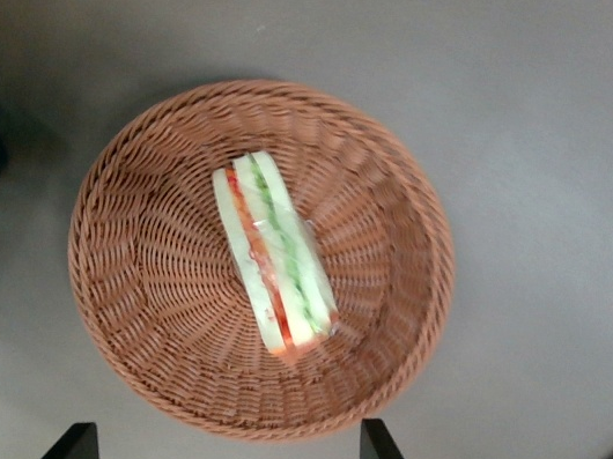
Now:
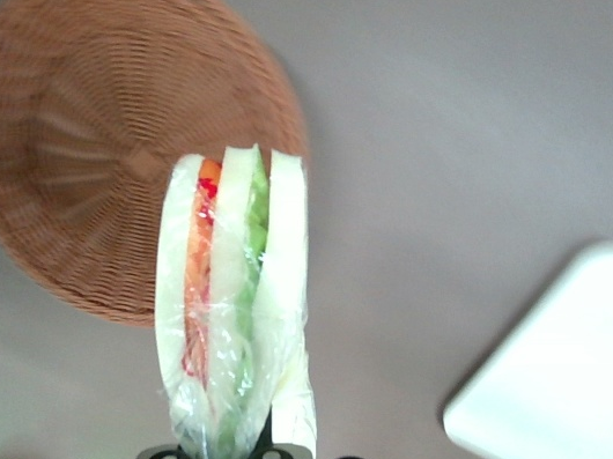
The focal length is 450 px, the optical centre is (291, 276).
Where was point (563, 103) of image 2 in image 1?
out of view
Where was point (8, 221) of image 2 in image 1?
[110, 323]
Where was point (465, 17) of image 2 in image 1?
out of view
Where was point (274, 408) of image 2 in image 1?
moved
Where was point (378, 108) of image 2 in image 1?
[520, 235]
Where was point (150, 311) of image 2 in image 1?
[253, 427]
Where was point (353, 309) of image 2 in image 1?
[455, 426]
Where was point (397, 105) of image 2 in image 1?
[540, 234]
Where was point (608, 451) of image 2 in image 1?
out of view
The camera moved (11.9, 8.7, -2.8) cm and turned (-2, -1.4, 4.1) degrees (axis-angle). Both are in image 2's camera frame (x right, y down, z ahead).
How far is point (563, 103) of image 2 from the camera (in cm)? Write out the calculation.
Match in image 1: out of view, so can't triangulate
Estimated depth ≈ 38.2 cm
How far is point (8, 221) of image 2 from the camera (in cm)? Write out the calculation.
Match in image 1: (110, 323)
Lens distortion: small
With the camera's turn undone = (110, 323) rotated by (2, 1.4, -4.1) degrees = (126, 319)
Shift in x = 126 − 8 = 118 px
Pixels from centre = 126 − 291 = -165 px
Depth = (focal length × move right − pixels from centre × move ahead) / shift = (450 × 11.9 − (-165) × (-2.8)) / 118 = (5355 − 462) / 118 = 4893 / 118 = 41.5 cm
